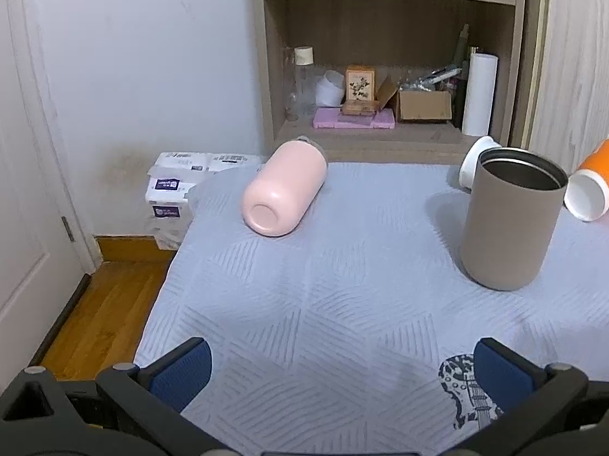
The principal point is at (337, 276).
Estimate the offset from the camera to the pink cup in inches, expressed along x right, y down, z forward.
(-1.8, -1.9, 14.3)
